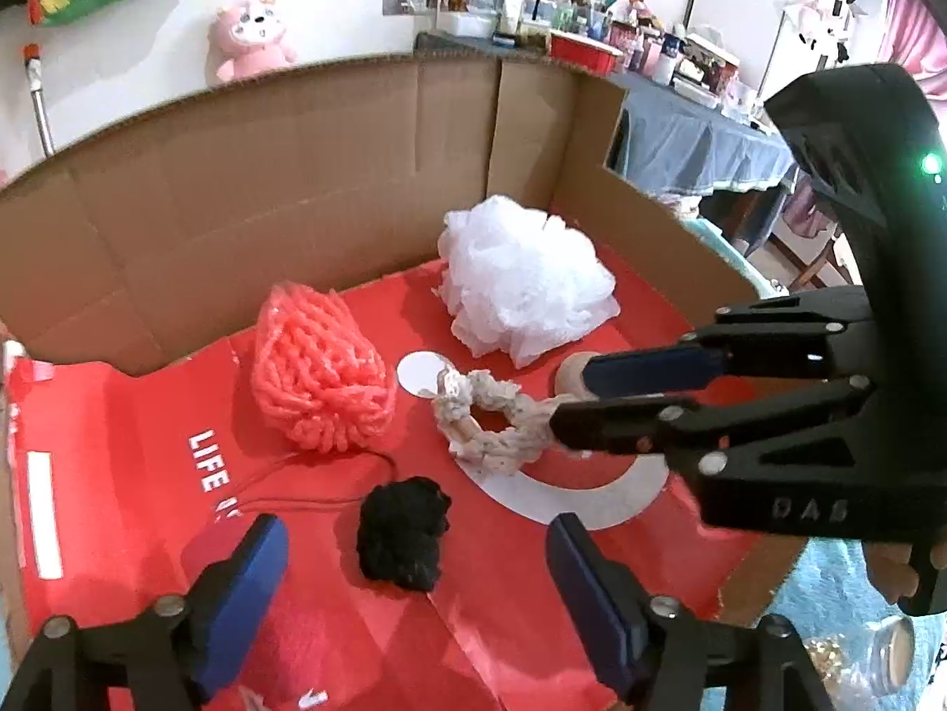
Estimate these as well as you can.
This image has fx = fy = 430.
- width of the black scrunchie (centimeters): 3.0
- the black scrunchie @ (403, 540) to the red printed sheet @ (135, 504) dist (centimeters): 12.3
